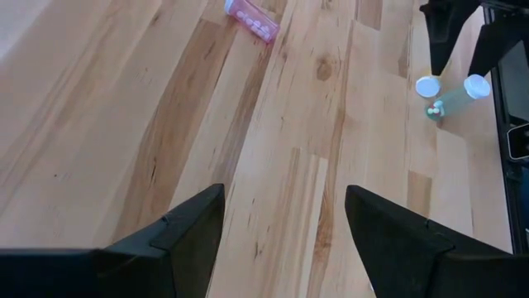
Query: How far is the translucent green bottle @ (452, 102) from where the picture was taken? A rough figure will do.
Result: 31 centimeters or so.
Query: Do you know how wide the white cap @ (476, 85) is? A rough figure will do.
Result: About 3 centimeters.
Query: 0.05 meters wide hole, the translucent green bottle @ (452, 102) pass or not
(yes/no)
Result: yes
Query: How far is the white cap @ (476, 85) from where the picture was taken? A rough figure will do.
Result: Estimated at 28 centimeters.
